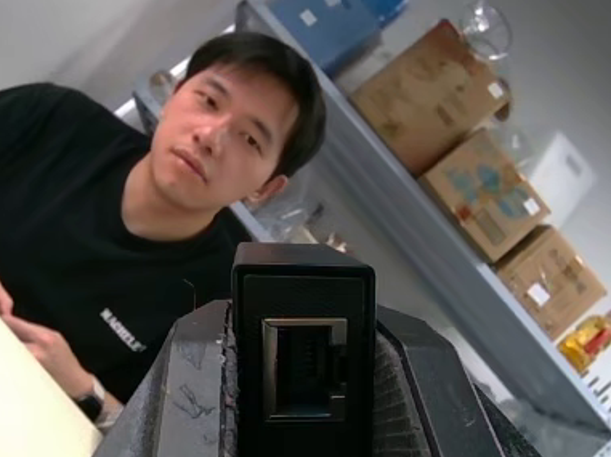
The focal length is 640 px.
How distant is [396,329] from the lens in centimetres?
8.7

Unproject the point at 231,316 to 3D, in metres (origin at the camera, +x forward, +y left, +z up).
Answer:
(0.087, 0.010, -0.012)

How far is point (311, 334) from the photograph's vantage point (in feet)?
0.28

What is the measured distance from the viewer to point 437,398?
0.07 metres

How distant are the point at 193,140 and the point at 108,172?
0.16m

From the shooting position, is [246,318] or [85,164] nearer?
[246,318]

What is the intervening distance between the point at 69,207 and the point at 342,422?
81.7 centimetres

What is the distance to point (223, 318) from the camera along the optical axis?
0.288 ft

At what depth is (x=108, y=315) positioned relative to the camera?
0.82 meters

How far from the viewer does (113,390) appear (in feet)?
2.69

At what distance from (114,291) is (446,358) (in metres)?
0.80

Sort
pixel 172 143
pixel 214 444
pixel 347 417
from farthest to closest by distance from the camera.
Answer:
pixel 172 143
pixel 347 417
pixel 214 444

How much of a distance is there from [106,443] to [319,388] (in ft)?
0.10

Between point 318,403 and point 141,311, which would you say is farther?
point 141,311

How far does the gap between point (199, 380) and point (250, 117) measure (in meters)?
0.74

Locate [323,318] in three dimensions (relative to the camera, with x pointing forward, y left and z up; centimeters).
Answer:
(8.7, -0.2, -1.2)

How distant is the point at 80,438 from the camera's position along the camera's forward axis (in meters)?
0.61

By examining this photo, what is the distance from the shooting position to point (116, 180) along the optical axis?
2.830ft

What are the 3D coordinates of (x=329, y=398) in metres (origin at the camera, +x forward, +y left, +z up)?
(0.085, -0.003, -0.023)

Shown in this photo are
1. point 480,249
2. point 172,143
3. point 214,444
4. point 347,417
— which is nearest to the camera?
point 214,444

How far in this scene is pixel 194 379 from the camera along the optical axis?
0.235ft

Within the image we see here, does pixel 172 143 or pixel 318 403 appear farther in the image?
pixel 172 143

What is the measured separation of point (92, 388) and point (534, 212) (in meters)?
1.24
